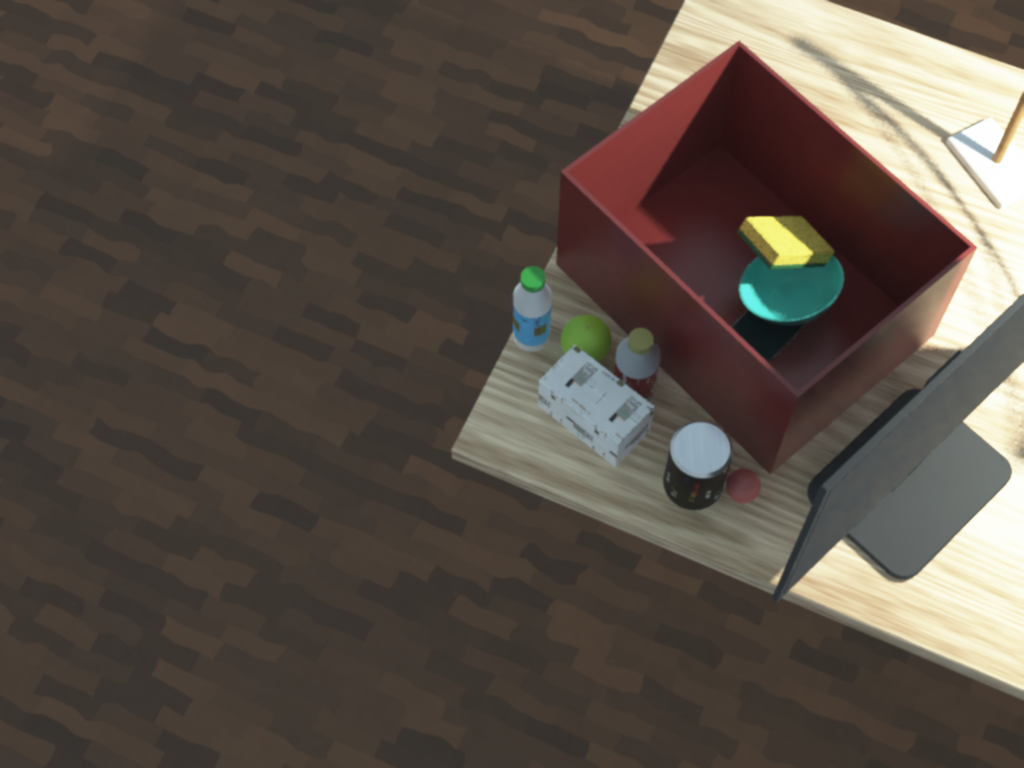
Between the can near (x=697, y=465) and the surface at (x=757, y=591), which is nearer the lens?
The can near (x=697, y=465).
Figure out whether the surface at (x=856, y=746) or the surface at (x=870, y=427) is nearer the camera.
The surface at (x=870, y=427).
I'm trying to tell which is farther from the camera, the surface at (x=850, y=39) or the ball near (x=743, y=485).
The surface at (x=850, y=39).
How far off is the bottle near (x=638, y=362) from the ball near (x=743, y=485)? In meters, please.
Around 0.20 meters.
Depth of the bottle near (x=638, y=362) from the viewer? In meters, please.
Around 1.99 meters.
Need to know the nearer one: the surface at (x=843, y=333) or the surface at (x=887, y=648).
The surface at (x=843, y=333).
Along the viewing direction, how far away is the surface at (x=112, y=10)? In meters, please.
Around 3.46 meters.
